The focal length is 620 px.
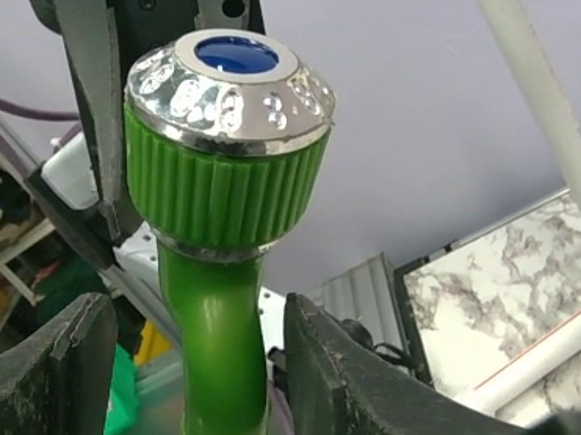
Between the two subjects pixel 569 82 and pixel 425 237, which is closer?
pixel 569 82

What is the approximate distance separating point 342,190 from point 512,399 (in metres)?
0.334

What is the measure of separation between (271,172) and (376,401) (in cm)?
4.1

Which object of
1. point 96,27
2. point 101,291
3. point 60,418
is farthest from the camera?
point 101,291

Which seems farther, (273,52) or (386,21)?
(386,21)

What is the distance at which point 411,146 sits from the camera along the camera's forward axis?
0.760 meters

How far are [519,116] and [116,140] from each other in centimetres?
65.2

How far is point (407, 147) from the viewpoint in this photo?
760 millimetres

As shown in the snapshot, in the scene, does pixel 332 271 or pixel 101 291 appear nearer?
pixel 332 271

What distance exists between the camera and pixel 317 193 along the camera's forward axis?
31.11 inches

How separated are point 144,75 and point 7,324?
290.4 centimetres

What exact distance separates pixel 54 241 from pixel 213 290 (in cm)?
280.1

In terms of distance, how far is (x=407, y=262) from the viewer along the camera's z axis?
0.842 metres

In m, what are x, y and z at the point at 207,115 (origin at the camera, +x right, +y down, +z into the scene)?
(-0.013, -0.016, 0.098)

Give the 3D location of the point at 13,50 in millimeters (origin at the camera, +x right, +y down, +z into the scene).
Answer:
(-325, -196, 690)

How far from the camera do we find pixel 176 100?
0.099m

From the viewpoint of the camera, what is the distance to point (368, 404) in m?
0.081

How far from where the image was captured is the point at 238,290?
4.87 inches

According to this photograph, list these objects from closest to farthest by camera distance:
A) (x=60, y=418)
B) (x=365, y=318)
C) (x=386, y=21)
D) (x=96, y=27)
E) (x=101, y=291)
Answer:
(x=60, y=418), (x=96, y=27), (x=386, y=21), (x=365, y=318), (x=101, y=291)

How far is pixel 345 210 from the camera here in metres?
0.802

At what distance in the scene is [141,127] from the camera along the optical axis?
0.103 m

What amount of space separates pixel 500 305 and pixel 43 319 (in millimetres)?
2322

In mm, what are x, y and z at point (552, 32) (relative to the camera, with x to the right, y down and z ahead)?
(280, -200, 697)
